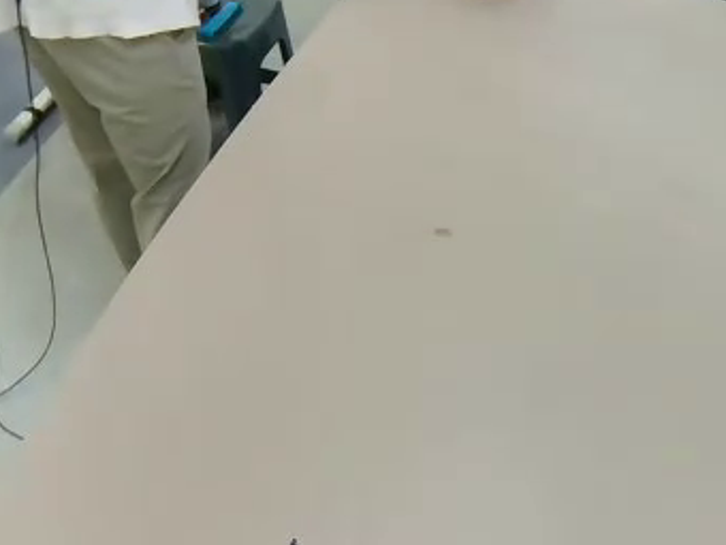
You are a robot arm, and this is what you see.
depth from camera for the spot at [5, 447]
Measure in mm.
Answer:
1518
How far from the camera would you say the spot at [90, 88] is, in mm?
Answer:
1159
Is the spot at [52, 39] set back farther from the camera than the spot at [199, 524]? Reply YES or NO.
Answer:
YES
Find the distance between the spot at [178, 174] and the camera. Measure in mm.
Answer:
1329
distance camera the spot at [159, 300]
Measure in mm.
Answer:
659
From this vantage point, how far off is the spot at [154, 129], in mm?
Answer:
1222
